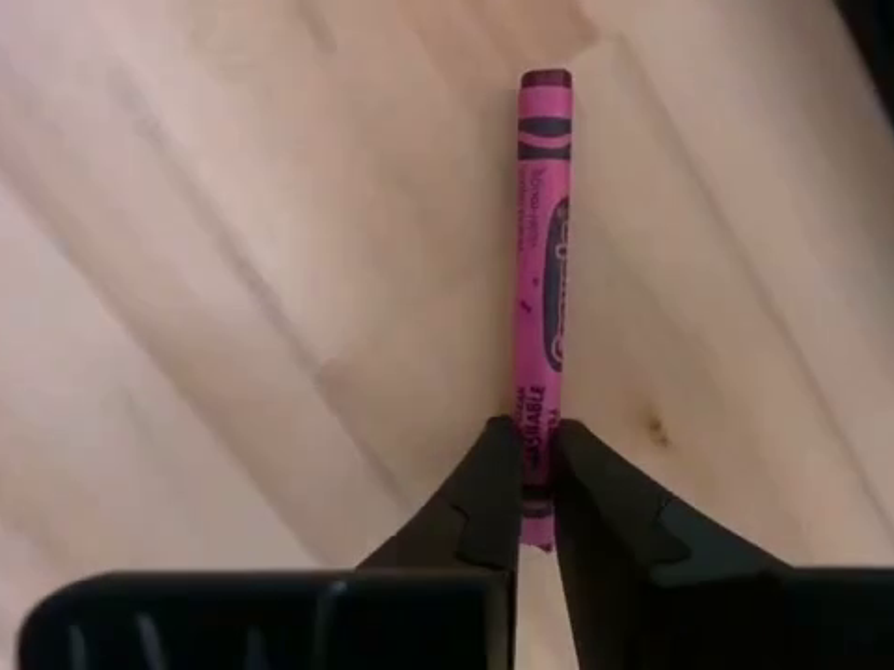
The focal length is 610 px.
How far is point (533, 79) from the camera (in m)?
0.09
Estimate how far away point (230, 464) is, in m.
0.10
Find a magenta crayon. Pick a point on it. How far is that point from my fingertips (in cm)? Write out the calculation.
Where the fingertips would meet: pixel (543, 441), depth ~ 10.9 cm
Magenta crayon: pixel (546, 86), depth ~ 9.2 cm
Forward = object depth - fingertip depth = 9.2 - 10.9 = -1.7 cm
Right of the fingertips ~ -0.1 cm
Down from the fingertips ~ -5.7 cm
Distance = sqrt(forward**2 + right**2 + down**2) = sqrt((-1.7)**2 + (-0.1)**2 + (-5.7)**2) = 5.9 cm
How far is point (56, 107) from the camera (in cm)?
9.3
